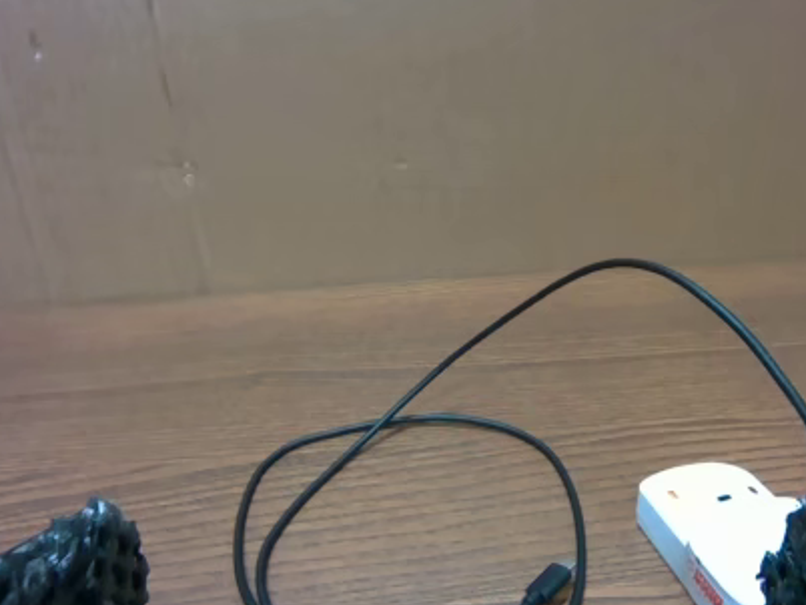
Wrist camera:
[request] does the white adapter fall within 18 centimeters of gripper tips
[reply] No
